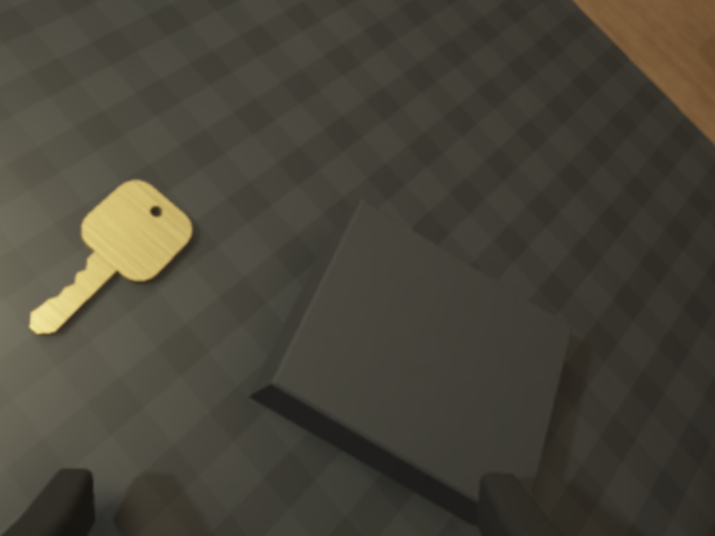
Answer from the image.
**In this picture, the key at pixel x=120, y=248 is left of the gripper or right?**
left

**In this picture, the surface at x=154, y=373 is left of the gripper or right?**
left

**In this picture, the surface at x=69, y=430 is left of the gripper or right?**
left

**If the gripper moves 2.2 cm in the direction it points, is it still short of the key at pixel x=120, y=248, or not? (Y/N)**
Y

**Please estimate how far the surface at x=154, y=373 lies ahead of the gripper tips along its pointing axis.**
3.6 cm

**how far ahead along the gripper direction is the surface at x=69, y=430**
2.2 cm

